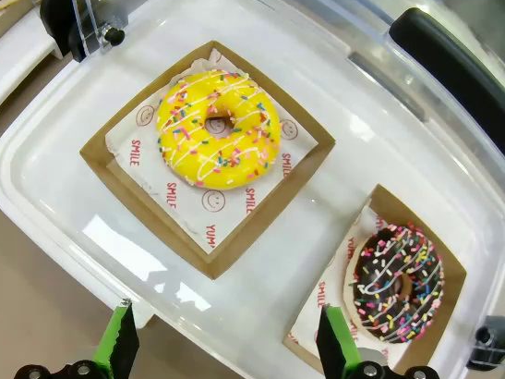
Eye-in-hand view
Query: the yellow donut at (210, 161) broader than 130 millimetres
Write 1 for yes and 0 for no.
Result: 0
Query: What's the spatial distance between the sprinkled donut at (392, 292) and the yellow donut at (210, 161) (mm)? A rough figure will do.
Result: 161 millimetres
